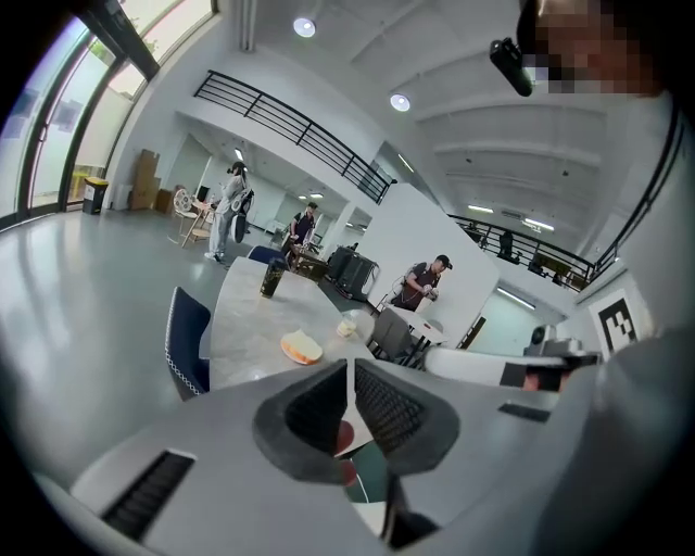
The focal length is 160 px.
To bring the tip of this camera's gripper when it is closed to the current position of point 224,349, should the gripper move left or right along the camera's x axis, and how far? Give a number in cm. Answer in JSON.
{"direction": "left", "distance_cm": 34.4}

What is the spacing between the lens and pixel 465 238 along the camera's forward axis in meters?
2.661

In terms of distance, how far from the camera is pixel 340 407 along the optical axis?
3.63 inches

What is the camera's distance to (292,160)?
331.6 centimetres

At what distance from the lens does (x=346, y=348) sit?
692 millimetres

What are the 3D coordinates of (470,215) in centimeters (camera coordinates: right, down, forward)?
(508.3, -264.0, 562.4)

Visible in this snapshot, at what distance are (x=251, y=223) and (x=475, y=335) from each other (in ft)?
25.067

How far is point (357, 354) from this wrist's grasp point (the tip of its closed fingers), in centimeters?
63.6

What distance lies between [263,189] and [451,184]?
279.65 inches

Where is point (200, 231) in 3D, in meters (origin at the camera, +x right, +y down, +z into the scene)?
(-2.412, -0.775, 2.095)

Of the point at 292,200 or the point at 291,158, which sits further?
the point at 292,200

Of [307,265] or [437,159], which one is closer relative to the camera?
[307,265]

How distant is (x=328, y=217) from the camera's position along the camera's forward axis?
590.8 cm

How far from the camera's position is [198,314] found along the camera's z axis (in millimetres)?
423

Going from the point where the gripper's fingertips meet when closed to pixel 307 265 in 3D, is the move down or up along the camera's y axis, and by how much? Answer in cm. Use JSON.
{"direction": "up", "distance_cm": 27.2}

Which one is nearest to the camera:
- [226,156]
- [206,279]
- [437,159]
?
[206,279]

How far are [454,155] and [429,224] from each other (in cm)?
328.8

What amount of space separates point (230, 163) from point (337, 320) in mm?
6026

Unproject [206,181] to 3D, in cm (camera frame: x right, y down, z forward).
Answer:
(-438.0, -302.9, 370.9)

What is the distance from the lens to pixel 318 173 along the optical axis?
371.9cm

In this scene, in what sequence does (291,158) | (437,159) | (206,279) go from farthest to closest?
(437,159) > (291,158) > (206,279)

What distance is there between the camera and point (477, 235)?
385.1 cm

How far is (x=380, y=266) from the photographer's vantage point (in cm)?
392.4

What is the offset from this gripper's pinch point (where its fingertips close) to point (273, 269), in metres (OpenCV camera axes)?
(-0.339, -0.095, 0.578)

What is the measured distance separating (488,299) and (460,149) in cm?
454.6

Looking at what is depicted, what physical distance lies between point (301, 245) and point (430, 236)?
8.668 feet

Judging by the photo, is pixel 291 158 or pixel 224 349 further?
pixel 291 158
